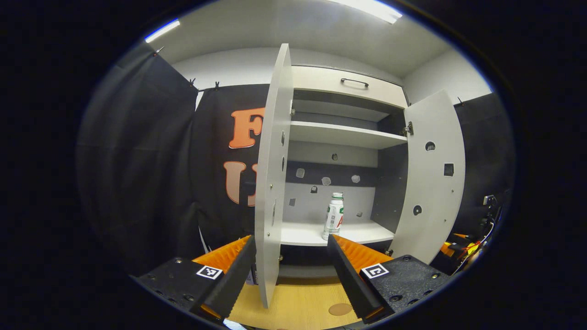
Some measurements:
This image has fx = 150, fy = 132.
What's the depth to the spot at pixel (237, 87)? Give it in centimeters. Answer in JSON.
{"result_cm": 93.1}

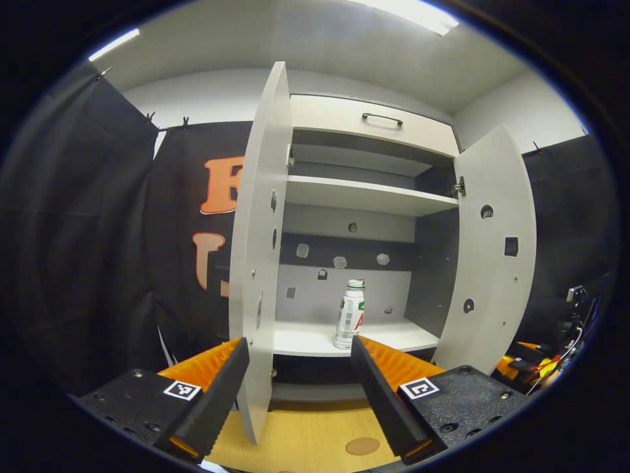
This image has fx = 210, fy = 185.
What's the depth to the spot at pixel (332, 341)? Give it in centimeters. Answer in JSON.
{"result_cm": 50.4}

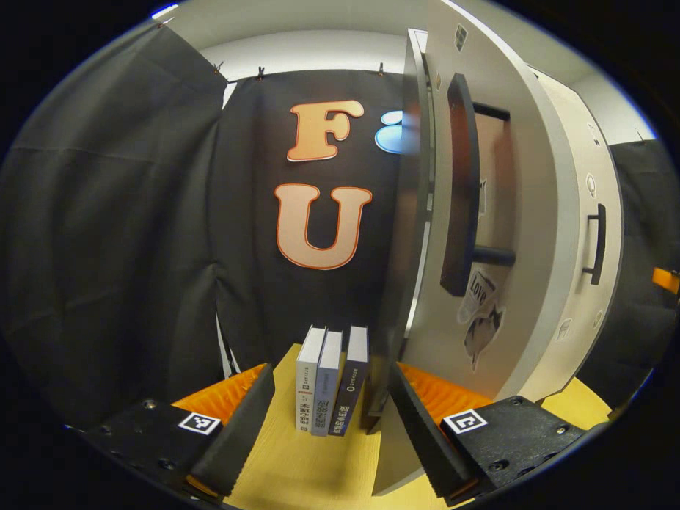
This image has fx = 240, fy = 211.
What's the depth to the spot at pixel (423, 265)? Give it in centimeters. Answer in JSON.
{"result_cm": 31.4}

